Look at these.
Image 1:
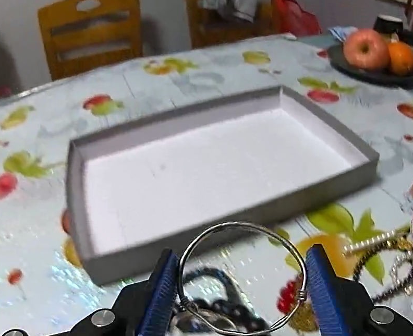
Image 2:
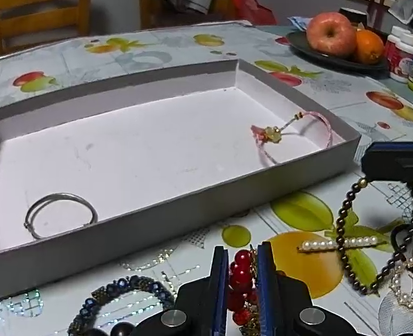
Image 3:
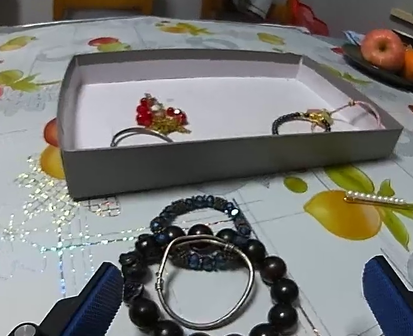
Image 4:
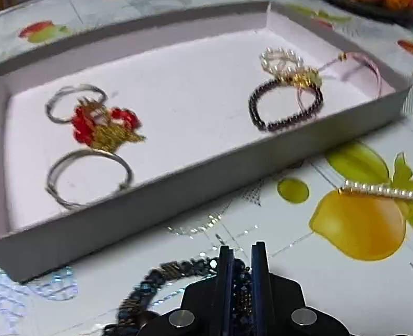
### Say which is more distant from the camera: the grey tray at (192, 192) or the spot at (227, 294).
Of the grey tray at (192, 192) and the spot at (227, 294), the more distant from the viewpoint is the grey tray at (192, 192).

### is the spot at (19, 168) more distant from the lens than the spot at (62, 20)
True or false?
false

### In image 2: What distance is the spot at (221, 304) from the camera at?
The range from the camera to the spot at (221, 304) is 0.09 m.

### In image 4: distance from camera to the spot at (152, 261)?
Looking through the camera, the spot at (152, 261) is about 0.15 m away.

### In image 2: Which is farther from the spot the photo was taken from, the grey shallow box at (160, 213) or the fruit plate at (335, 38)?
Of the grey shallow box at (160, 213) and the fruit plate at (335, 38), the more distant from the viewpoint is the fruit plate.

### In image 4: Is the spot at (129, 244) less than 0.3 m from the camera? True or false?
true

